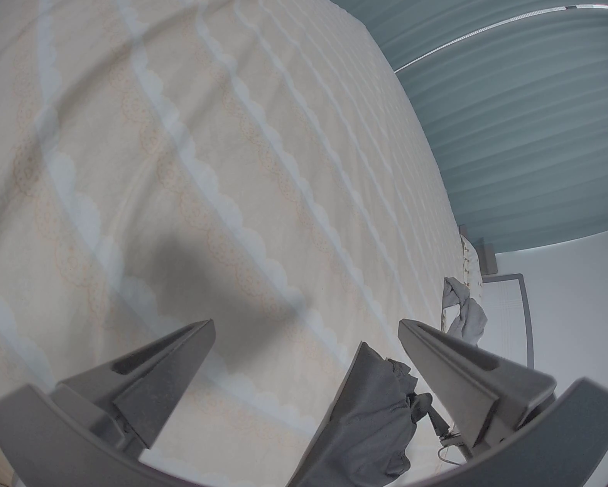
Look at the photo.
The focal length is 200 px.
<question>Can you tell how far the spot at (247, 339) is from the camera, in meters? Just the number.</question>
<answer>0.13</answer>
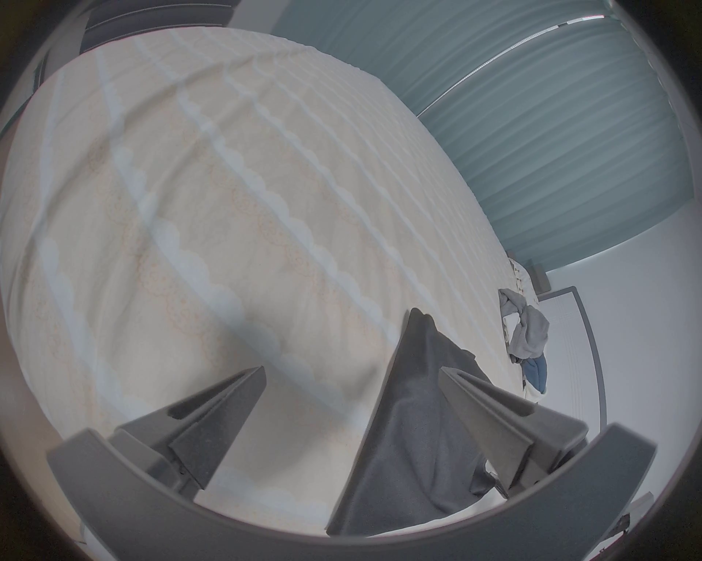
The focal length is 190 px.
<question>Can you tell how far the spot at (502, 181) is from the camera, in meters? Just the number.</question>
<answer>1.02</answer>
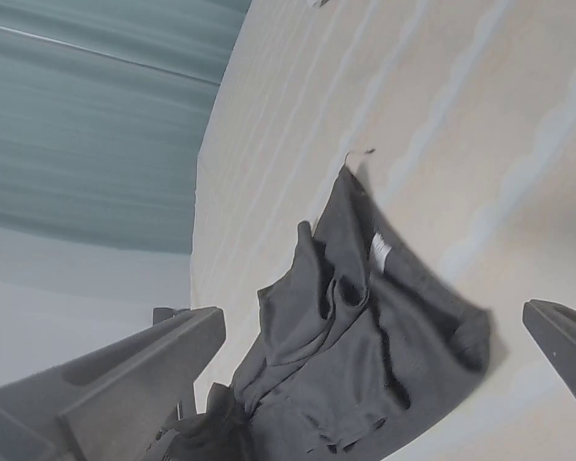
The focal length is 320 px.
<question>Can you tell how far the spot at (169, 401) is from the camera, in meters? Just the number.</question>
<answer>0.08</answer>
